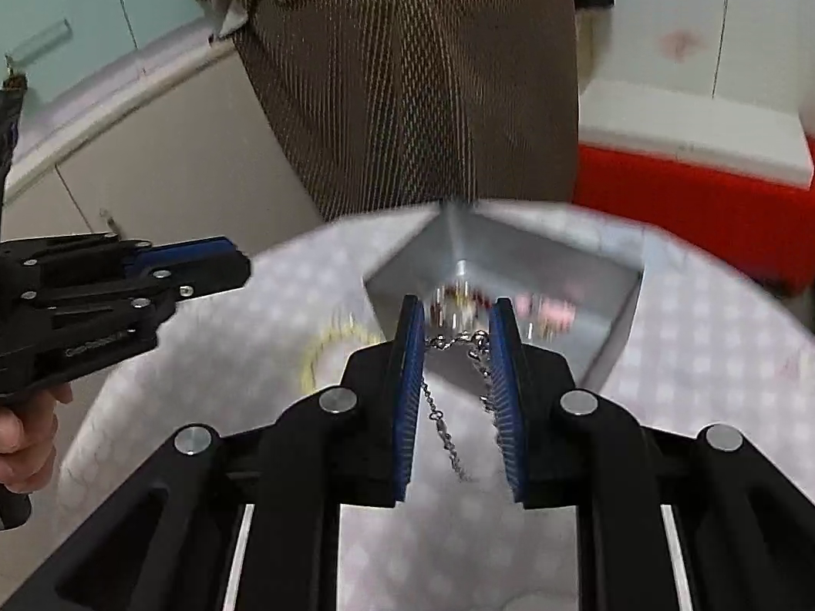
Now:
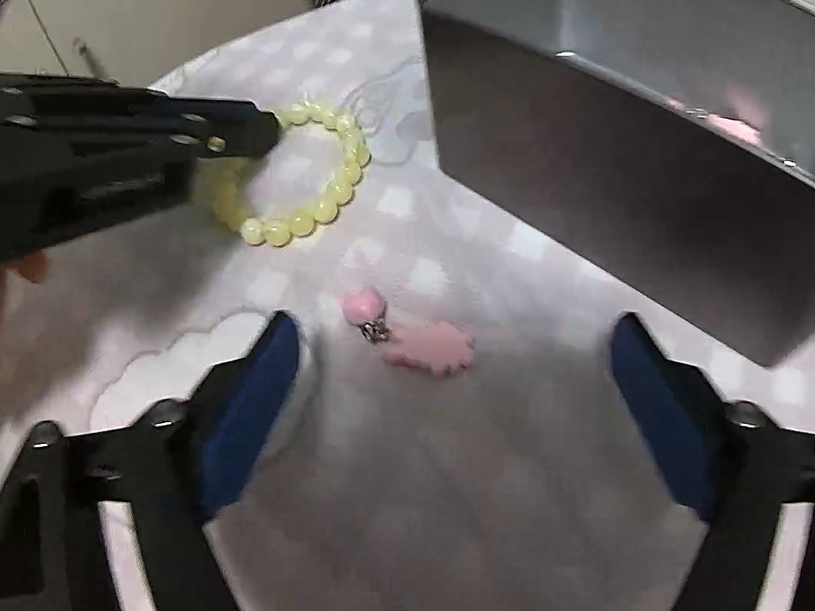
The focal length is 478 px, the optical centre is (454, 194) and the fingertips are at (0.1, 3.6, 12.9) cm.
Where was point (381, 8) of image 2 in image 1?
[350, 235]
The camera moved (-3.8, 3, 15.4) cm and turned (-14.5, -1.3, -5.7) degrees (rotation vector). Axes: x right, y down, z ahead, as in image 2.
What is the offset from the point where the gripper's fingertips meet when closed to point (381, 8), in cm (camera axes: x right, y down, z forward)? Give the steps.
Same point in image 1: (350, 235)
Lens distortion: too large to triangulate
Depth by eye: about 25.9 cm
Right of the camera: about -4.2 cm
Down from the camera: about -10.8 cm
Offset = (right, down, depth) - fingertips = (-4.2, -10.8, 25.9) - (0.1, 3.6, 12.9) = (-4.3, -14.4, 13.0) cm
Between the fingers? no
